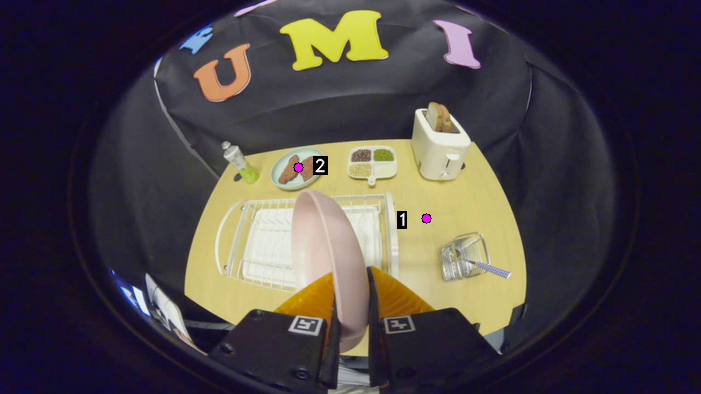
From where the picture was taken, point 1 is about 444 mm away.
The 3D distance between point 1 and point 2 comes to 472 mm.
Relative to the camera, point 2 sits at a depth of 610 mm.
